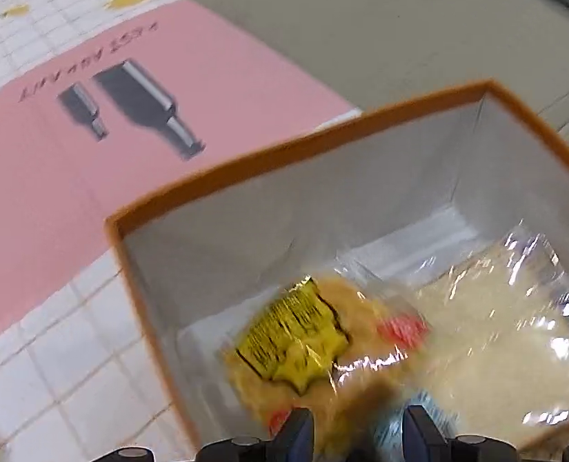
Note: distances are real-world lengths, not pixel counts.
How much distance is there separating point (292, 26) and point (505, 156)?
31.7cm

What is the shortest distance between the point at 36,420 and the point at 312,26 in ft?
1.44

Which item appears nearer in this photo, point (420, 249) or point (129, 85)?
point (420, 249)

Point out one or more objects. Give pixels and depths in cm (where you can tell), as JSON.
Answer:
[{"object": "yellow label", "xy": [301, 343], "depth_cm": 22.2}, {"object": "grid-patterned tablecloth", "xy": [32, 360], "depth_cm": 30.2}, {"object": "orange-rimmed box", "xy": [540, 192], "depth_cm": 25.7}, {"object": "glossy film-wrapped sandwich", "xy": [515, 333]}]

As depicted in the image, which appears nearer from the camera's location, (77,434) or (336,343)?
(336,343)

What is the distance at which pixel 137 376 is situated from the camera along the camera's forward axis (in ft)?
0.96

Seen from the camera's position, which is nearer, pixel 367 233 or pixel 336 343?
pixel 336 343

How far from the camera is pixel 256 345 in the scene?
23.1 cm

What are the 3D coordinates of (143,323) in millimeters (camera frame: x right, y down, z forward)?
(-54, 34, 189)

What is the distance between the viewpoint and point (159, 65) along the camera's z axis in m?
0.48

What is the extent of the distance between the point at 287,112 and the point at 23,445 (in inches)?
12.60

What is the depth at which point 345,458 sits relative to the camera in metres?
0.23

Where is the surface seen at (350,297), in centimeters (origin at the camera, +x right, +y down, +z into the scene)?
(3.0, 3.0, 23.2)

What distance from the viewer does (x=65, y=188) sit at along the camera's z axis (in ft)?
1.28

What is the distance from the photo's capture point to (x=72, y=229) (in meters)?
0.36

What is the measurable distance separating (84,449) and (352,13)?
0.48 m

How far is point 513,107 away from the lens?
25.3 centimetres

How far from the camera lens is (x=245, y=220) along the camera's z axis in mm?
256
